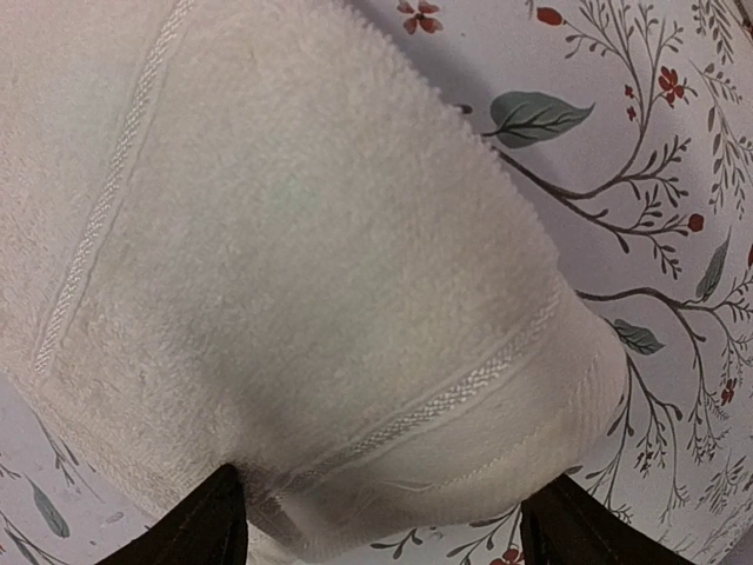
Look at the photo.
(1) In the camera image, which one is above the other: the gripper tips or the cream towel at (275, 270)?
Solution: The cream towel at (275, 270)
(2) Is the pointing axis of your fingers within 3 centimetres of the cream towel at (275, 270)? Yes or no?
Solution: No
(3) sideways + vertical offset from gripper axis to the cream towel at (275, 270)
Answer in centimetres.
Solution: 2.3 centimetres to the left, 5.4 centimetres up
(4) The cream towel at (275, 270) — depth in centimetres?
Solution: 8.2 centimetres
